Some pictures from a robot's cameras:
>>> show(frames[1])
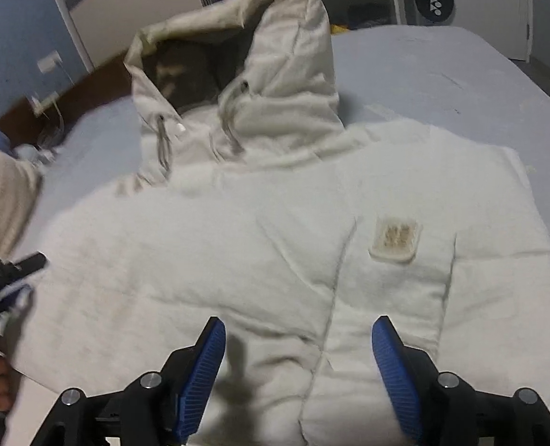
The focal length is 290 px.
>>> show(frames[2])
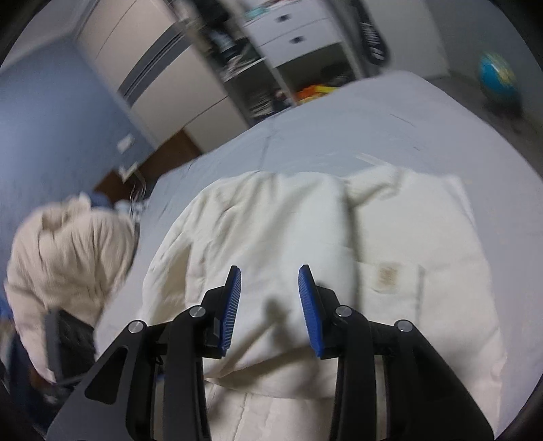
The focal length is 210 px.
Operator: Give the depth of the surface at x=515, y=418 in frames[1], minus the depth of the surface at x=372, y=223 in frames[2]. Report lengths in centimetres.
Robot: -17 centimeters
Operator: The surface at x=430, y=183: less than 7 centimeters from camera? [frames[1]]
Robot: no
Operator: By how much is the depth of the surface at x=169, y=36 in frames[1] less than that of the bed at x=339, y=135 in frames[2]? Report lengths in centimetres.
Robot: 17 centimeters
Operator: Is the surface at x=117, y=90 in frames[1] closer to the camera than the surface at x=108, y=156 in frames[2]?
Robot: yes
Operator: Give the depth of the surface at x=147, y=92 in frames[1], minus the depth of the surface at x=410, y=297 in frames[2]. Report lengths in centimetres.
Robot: 19 centimeters
